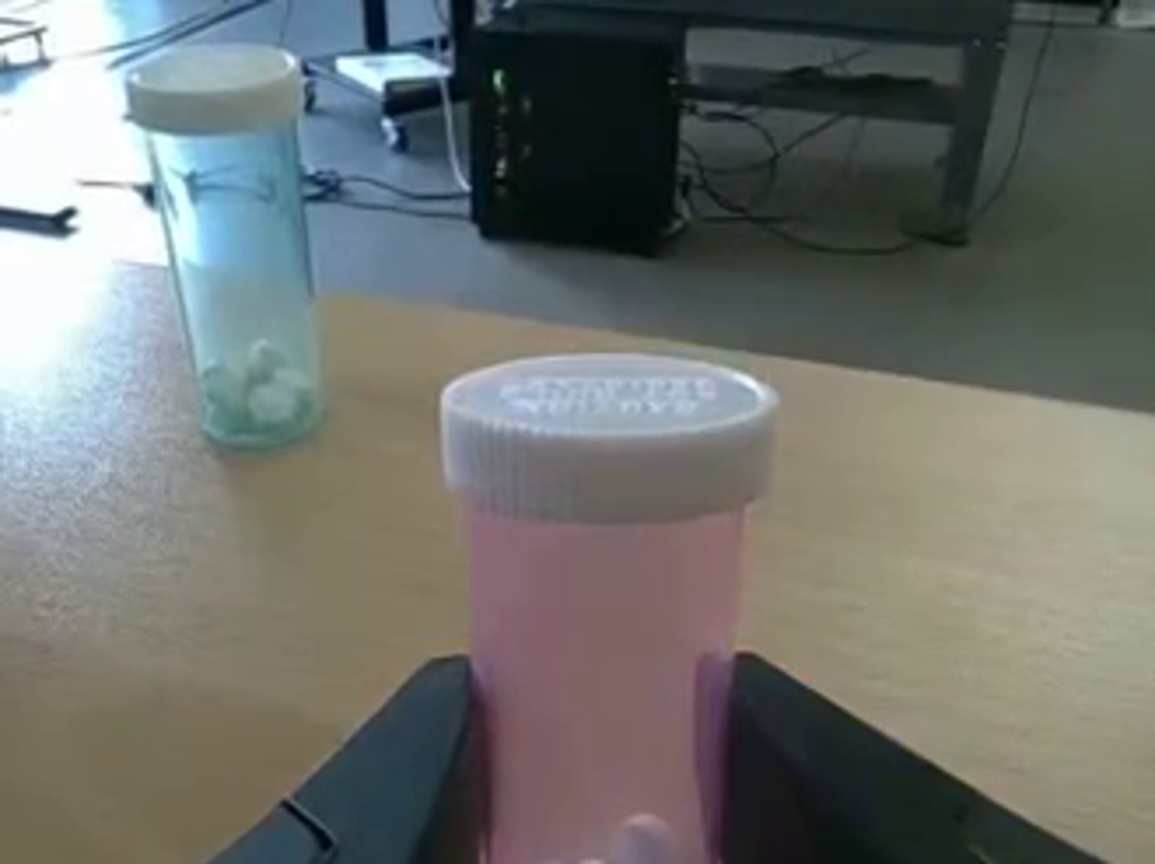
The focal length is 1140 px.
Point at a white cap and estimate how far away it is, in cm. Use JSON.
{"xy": [596, 438], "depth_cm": 8.2}
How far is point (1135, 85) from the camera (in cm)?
381.0
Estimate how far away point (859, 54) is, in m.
2.928
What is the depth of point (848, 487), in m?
0.192
